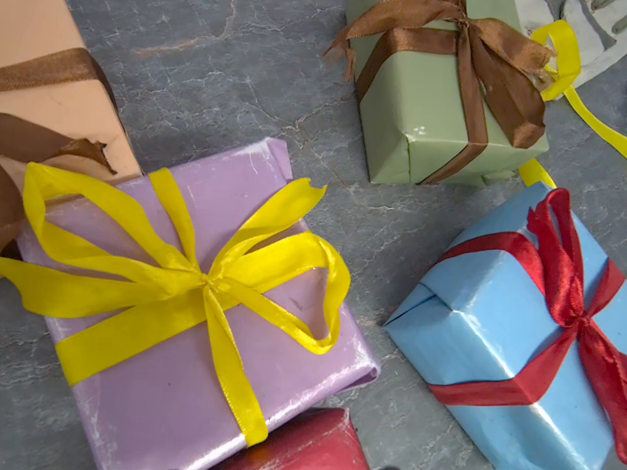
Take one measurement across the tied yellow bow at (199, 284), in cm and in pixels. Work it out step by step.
Real size ≈ 14.1 cm
Endpoints: (31, 227), (338, 332)
Apparent size = √((338 - 31)² + (332 - 227)²) = 324 px
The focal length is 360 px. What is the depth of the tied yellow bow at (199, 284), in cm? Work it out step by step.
Distance = focal length × real size / apparent size = 360 × 14.1 / 324 = 15.7 cm
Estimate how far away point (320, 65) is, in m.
0.323
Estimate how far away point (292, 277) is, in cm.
18.4
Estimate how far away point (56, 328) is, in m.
0.154
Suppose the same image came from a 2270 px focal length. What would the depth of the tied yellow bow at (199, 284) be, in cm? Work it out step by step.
Distance = focal length × real size / apparent size = 2270 × 14.1 / 324 = 98.8 cm
